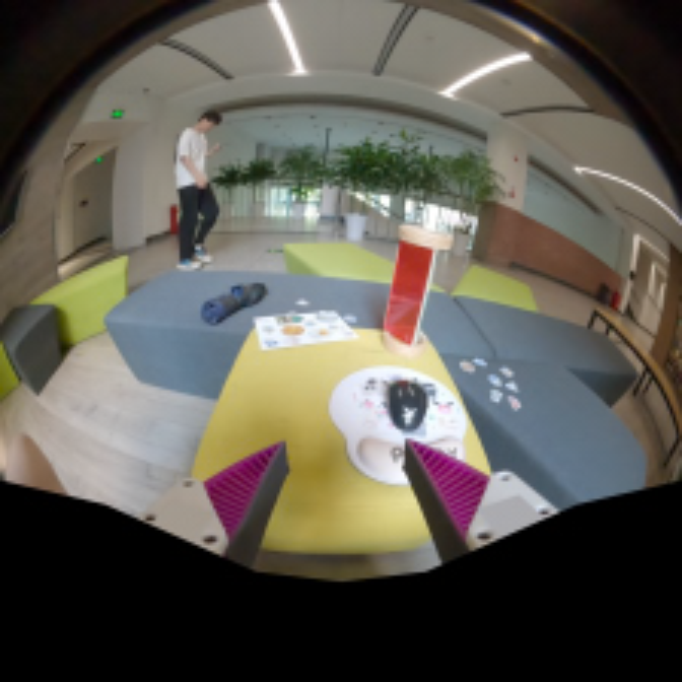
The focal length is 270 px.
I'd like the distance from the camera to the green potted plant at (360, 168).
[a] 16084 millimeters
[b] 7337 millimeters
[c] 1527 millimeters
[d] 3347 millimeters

[d] 3347 millimeters

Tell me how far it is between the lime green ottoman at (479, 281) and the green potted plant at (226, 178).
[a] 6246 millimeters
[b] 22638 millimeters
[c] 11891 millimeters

[a] 6246 millimeters

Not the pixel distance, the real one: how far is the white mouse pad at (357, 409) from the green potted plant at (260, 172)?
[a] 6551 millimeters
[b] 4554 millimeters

[a] 6551 millimeters

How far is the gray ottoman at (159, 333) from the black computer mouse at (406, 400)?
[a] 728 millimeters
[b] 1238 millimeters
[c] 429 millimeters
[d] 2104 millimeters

[a] 728 millimeters

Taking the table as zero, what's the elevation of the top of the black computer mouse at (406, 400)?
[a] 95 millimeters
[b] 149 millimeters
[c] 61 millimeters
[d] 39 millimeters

[d] 39 millimeters

